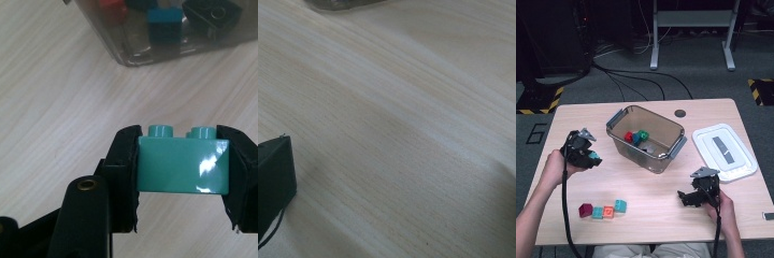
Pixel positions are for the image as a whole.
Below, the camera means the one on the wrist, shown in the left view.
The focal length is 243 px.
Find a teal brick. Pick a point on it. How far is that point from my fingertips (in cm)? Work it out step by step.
Where the fingertips would meet: at (178, 150), depth ≈ 11.4 cm
Teal brick: at (183, 171), depth ≈ 9.0 cm
Ahead = object depth - fingertip depth = 9.0 - 11.4 = -2.4 cm
Right of the fingertips ≈ 0.0 cm
Down from the fingertips ≈ 0.6 cm
Straight-line distance = sqrt(ahead^2 + right^2 + down^2) = sqrt((-2.4)^2 + 0.0^2 + 0.6^2) = 2.5 cm
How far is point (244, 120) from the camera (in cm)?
22.9
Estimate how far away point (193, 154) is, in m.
0.090
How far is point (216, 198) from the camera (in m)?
0.215
